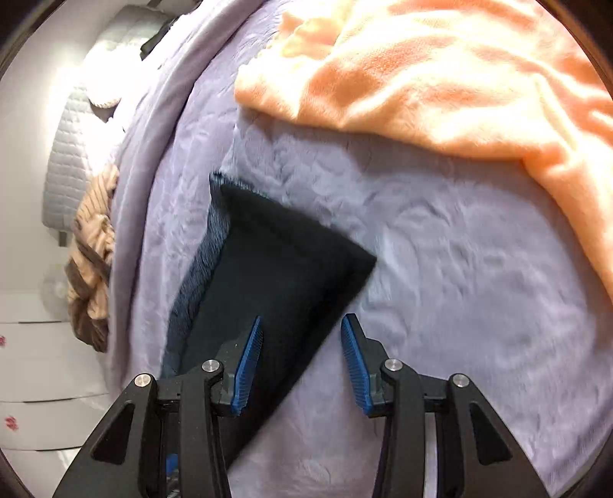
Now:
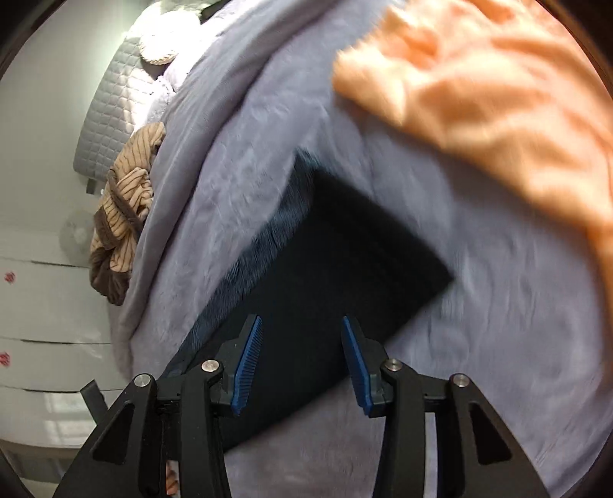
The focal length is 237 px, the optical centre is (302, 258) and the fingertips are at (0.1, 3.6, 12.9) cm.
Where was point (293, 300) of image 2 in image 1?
[235, 315]
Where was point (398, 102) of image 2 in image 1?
[292, 97]
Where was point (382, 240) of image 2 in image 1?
[298, 237]
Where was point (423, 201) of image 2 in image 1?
[332, 187]
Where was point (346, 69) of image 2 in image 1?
[244, 81]
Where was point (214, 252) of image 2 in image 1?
[167, 283]
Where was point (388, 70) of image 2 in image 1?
[284, 70]
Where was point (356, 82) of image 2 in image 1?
[254, 91]
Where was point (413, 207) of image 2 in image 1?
[324, 196]
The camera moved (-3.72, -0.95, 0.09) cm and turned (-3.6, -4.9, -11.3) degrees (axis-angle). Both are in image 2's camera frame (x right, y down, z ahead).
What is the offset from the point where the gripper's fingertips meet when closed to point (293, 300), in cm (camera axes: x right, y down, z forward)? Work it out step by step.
Same point in image 1: (235, 315)
Lens distortion: too large to triangulate
Estimated depth ≈ 17.7 cm
Right of the camera = (x - centre x) · depth / focal length = (293 - 302) · 17.7 / 237 = -0.7 cm
Down from the camera = (y - centre y) · depth / focal length = (300 - 258) · 17.7 / 237 = 3.1 cm
Offset = (right, down, depth) - fingertips = (-0.7, 3.1, 17.7) - (0.1, 3.6, 12.9) = (-0.8, -0.5, 4.8) cm
Is that point where the fingertips would close? no
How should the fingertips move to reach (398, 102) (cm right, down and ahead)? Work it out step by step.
Same point in image 1: (292, 97)
Lens distortion: too large to triangulate
Estimated depth ≈ 12.2 cm
Right of the camera ≈ 6.4 cm
Down from the camera ≈ -10.4 cm
Offset = (right, down, depth) - fingertips = (6.4, -10.4, 12.2) - (0.1, 3.6, 12.9) = (6.3, -14.0, -0.7) cm
Is that point where the fingertips would close? no
